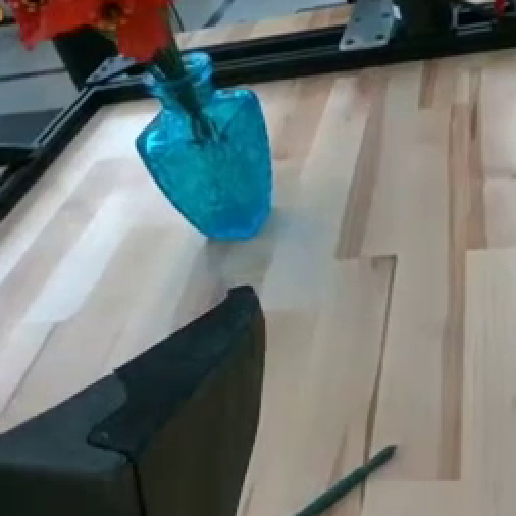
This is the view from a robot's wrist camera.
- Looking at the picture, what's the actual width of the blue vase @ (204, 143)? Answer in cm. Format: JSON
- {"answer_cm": 8.3}
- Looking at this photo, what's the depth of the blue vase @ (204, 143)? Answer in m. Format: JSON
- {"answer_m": 0.433}
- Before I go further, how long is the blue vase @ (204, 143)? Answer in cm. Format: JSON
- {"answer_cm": 12.4}
